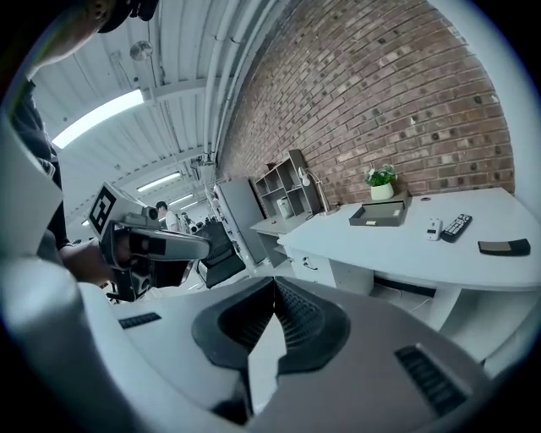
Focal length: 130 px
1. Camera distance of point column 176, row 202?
12.3 feet
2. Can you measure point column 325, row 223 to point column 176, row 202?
15.5 feet
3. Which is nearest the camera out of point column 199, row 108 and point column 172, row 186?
Point column 199, row 108
